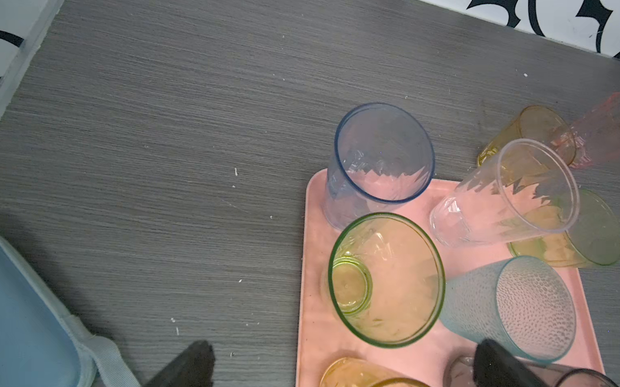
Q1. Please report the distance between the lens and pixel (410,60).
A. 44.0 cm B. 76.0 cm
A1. A

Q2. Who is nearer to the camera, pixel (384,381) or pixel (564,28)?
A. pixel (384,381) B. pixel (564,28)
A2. A

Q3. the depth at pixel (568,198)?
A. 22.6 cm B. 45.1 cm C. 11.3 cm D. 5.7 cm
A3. A

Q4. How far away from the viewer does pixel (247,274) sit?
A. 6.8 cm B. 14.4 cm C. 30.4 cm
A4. C

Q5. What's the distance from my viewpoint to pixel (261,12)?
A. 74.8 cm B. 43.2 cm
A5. B

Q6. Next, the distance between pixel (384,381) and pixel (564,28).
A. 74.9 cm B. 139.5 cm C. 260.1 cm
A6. A

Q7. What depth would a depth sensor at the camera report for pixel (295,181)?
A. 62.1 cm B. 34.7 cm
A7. B

